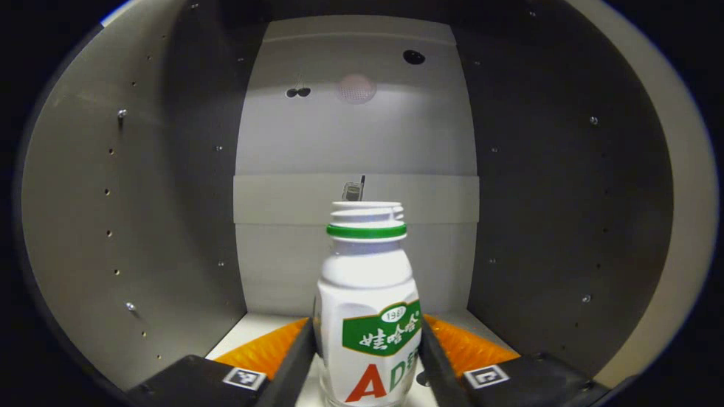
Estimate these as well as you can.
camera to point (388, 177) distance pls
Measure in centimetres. ~32.2 centimeters
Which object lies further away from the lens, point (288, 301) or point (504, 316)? point (288, 301)
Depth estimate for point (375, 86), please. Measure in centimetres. ~32.6 centimeters
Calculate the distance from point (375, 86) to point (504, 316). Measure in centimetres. ~41.6 centimeters
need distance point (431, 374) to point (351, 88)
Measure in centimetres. ~38.4 centimeters
